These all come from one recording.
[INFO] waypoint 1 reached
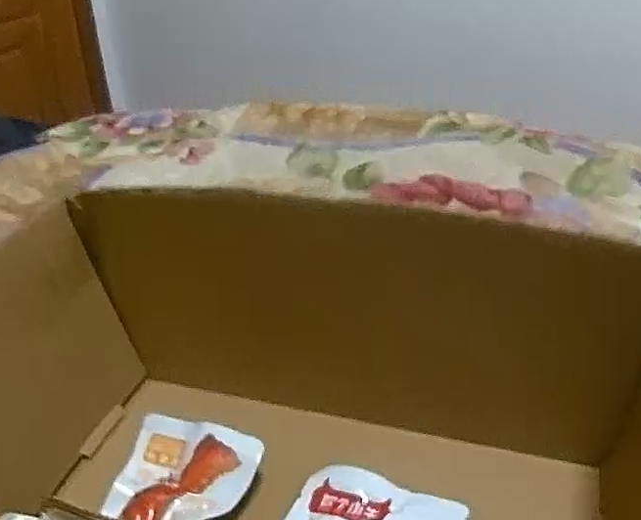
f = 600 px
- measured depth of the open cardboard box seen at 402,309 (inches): 10.7
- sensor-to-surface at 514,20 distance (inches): 55.0
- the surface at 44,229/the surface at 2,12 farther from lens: surface at 2,12
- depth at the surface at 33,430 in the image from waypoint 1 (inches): 10.7
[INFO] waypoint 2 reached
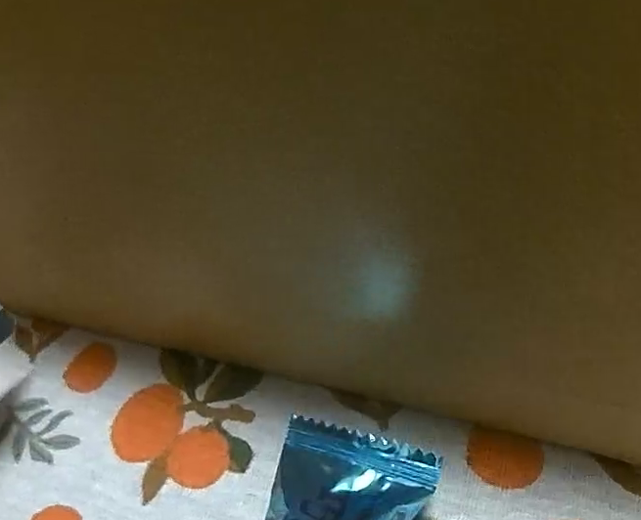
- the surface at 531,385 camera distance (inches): 4.9
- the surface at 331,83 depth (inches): 3.6
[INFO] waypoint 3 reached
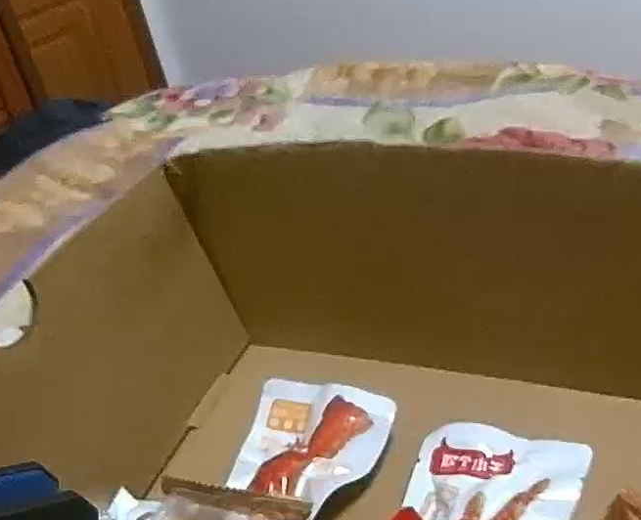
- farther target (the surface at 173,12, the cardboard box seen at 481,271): surface at 173,12
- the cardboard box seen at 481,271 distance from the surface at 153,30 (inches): 72.7
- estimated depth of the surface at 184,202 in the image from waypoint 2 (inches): 5.0
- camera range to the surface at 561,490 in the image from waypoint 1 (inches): 10.2
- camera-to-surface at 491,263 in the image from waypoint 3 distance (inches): 10.5
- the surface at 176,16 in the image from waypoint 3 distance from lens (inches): 69.9
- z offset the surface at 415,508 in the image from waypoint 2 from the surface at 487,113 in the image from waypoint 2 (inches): 1.3
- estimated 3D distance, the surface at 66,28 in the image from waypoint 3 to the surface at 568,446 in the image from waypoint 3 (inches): 67.3
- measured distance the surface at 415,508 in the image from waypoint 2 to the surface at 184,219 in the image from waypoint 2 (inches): 3.2
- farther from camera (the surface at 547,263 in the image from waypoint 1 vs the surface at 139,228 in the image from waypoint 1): surface at 139,228 in the image from waypoint 1
